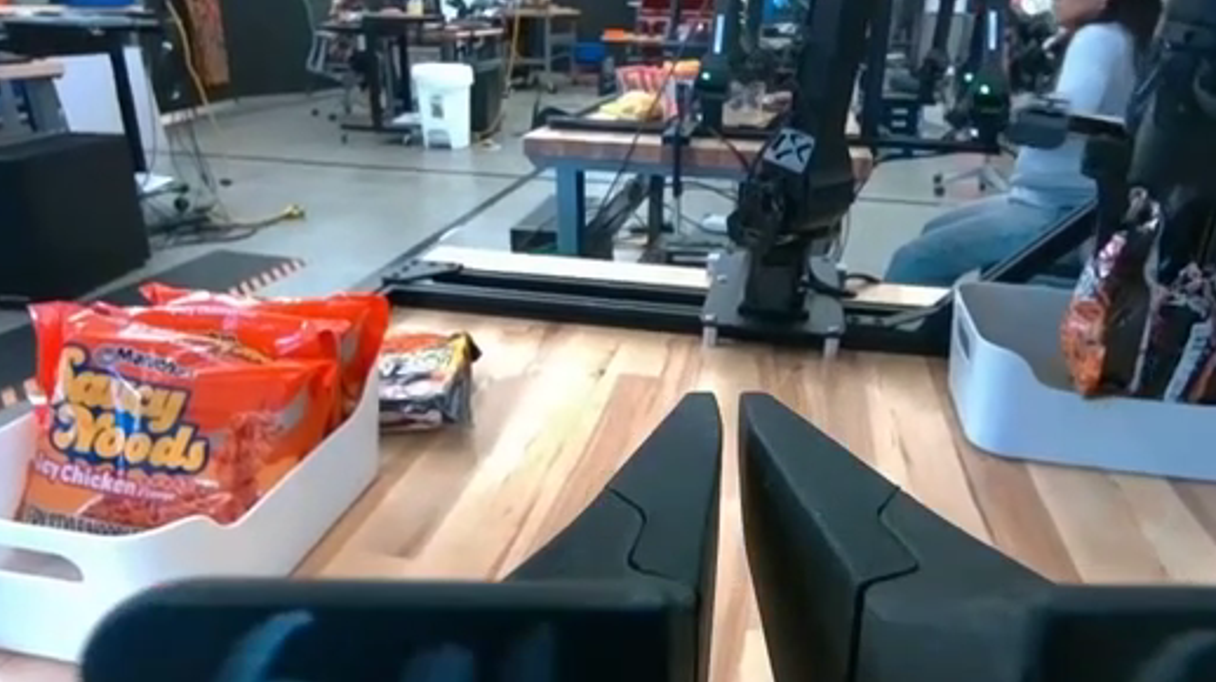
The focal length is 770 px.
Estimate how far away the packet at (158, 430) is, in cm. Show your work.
Real size ≈ 12.3 cm
Endpoints: (37, 412), (293, 451)
Size in pixels = √((293 - 37)² + (451 - 412)²) = 259 px
Distance = focal length × real size / size in pixels = 770 × 12.3 / 259 = 36.6 cm
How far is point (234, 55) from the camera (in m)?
5.52
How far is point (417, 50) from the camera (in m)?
5.84
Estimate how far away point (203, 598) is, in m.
0.03
